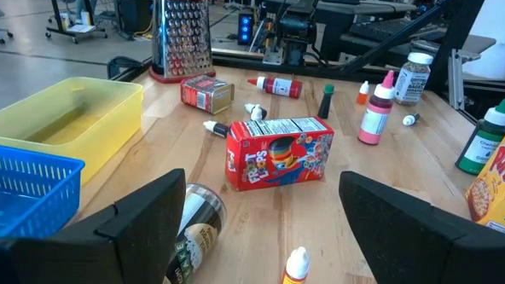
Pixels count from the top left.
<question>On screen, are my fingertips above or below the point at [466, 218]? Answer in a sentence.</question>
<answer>In the photo, the fingertips are above the point at [466, 218].</answer>
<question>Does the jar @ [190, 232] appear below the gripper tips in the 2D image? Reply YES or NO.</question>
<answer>YES.</answer>
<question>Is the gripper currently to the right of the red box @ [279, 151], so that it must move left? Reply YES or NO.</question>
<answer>NO</answer>
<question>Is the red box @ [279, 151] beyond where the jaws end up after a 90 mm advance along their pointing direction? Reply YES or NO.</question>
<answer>YES</answer>
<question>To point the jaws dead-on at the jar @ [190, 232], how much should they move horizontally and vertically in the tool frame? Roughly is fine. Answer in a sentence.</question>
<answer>The lateral and vertical move bringing the gripper in line with the jar @ [190, 232] is 47 mm to the left and 88 mm down.</answer>
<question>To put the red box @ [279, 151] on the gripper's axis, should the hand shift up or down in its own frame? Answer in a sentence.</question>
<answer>To aim directly at the red box @ [279, 151], the end effector must shift, in its own frame, down.</answer>
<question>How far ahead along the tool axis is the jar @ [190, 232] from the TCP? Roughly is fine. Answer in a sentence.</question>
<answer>In the pointing direction, the distance still to close between the jaws and the jar @ [190, 232] is 77 mm.</answer>
